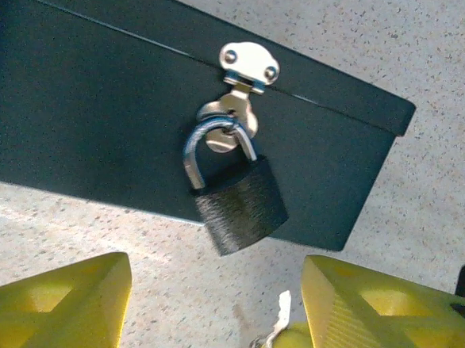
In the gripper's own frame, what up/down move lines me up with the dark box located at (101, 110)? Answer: 0.040 metres up
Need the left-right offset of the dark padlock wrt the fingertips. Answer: 0.010 metres right
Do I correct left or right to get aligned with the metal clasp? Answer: right
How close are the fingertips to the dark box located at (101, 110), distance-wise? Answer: 0.064 metres
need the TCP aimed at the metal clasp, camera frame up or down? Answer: up
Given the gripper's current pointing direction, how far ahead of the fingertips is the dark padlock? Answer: 0.025 metres
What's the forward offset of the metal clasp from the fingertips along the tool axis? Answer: 0.045 metres
